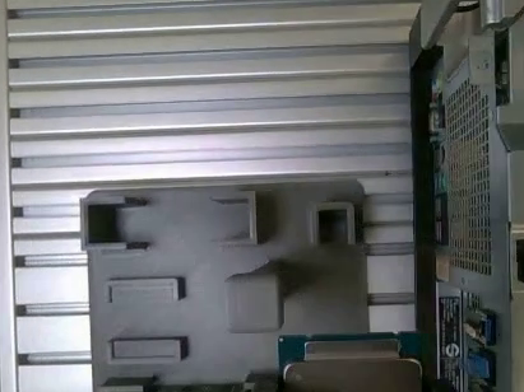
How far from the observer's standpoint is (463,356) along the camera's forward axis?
1.130ft

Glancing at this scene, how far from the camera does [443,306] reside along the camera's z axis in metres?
0.356

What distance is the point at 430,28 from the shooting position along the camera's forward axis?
0.314m

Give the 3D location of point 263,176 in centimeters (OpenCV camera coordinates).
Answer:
(0.2, -1.5, 39.9)

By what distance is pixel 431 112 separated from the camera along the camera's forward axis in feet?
1.181

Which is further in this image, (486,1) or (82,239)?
(82,239)

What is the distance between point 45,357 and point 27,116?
0.194m

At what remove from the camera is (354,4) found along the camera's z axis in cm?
40.0

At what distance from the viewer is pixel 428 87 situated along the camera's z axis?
0.366 m

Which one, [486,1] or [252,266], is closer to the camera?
[486,1]

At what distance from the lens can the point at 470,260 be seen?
0.272 m

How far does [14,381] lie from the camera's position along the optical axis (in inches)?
16.11

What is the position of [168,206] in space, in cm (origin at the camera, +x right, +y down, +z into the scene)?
(-7.1, 0.9, 40.0)

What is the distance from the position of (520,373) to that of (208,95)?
300 millimetres

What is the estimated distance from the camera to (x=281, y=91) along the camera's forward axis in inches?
15.82

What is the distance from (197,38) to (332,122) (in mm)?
126

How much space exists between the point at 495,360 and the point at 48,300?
0.338 meters

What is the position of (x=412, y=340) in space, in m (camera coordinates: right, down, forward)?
(0.044, 0.043, 0.141)

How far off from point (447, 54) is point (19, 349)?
0.391m

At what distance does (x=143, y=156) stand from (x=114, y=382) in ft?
0.577

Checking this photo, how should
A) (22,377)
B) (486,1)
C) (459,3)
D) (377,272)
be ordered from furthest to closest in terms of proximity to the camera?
(22,377), (377,272), (459,3), (486,1)

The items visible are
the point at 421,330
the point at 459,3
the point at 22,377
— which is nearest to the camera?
the point at 459,3

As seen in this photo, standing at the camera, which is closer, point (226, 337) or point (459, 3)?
point (459, 3)
